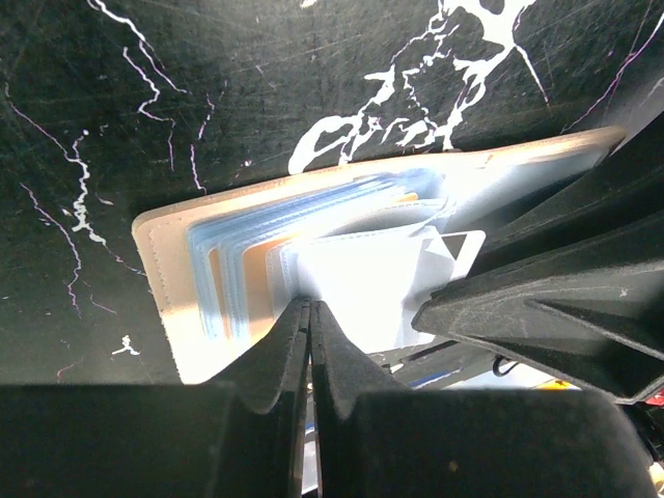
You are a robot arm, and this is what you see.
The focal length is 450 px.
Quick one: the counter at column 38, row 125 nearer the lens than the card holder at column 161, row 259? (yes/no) Yes
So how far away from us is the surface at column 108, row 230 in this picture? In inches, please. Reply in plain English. The camera is 4.2 inches from the surface at column 108, row 230.
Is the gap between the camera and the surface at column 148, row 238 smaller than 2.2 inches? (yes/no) No
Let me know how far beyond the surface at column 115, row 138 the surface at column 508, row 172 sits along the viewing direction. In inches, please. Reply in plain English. Around 2.4 inches deeper.
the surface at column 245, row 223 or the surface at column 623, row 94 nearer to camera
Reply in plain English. The surface at column 245, row 223, I think.
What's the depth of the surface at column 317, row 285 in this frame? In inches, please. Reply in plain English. Somewhere near 5.7 inches.
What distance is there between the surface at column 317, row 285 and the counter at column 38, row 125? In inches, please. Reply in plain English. Best guess: 3.5 inches.
